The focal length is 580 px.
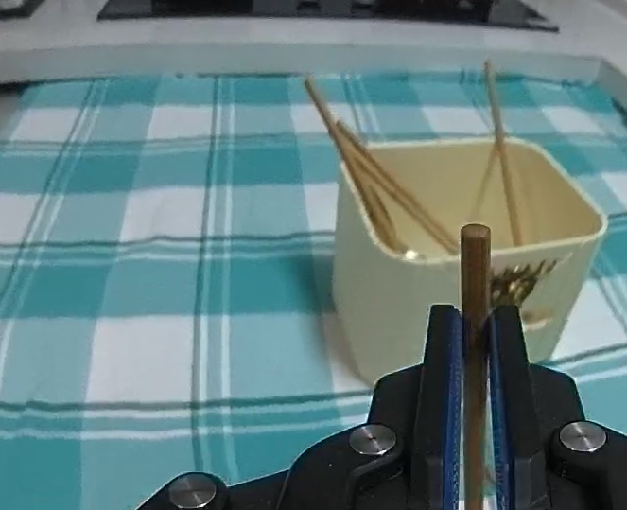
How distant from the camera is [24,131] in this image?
2.084ft

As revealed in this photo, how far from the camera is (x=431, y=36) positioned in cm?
79.0

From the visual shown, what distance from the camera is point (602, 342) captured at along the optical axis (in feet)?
1.396

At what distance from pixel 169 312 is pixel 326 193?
208mm

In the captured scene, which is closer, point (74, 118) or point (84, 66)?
point (74, 118)

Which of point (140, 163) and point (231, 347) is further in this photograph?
point (140, 163)

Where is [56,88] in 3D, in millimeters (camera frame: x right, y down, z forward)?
(-357, -203, 712)

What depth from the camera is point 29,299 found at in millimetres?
442

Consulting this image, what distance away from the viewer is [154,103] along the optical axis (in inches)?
27.21

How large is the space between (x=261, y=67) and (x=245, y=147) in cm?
18.1

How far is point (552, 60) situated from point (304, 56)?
37.8cm

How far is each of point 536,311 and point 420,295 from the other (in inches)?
3.77

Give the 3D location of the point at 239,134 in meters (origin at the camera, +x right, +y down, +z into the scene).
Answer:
(-0.086, -0.131, 0.647)

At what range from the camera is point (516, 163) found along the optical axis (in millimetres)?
431

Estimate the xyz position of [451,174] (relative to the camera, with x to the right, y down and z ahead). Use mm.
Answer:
(105, -61, 434)

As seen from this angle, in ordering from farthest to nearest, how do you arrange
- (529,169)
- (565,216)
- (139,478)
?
(529,169), (565,216), (139,478)

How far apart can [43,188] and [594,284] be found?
54.2 cm

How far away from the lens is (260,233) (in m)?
0.523

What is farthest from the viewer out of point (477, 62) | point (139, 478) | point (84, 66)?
point (477, 62)

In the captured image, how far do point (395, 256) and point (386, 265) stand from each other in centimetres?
1.1

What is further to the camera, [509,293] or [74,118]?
[74,118]

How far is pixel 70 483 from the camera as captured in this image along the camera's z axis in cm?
32.9

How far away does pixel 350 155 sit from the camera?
1.287ft
